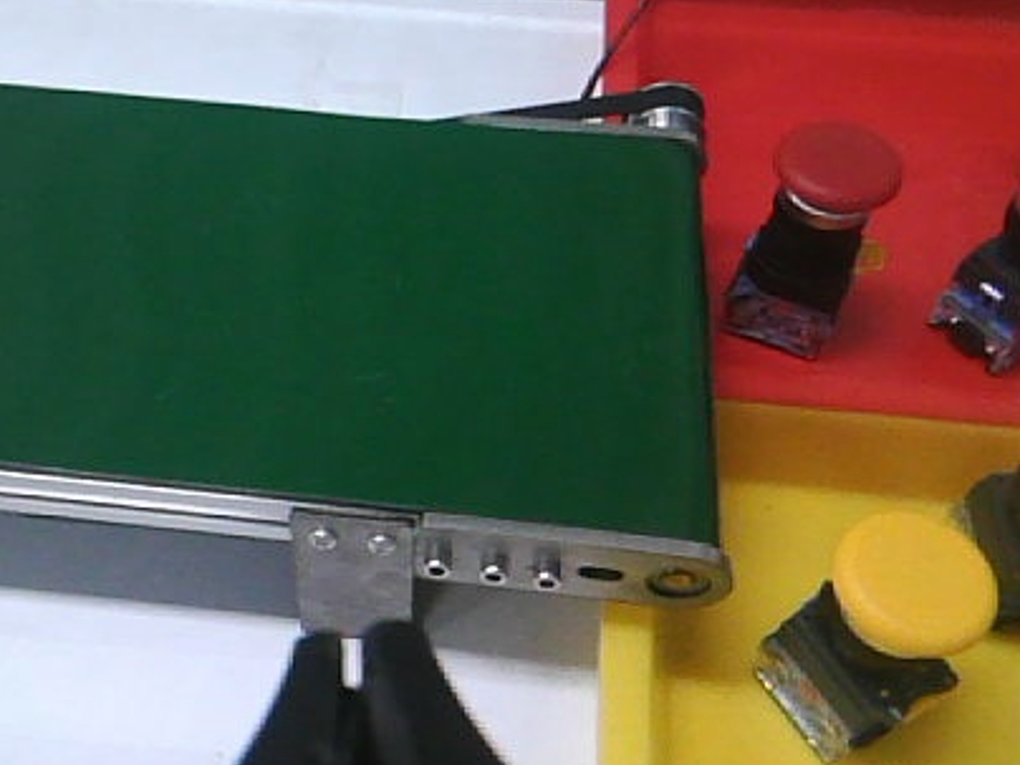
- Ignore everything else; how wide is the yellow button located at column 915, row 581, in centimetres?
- 3.6 centimetres
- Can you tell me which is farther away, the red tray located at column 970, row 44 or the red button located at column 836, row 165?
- The red tray
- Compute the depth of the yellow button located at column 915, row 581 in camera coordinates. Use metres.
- 0.295 metres
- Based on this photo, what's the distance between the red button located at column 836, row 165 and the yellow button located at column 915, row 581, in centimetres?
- 14.2 centimetres
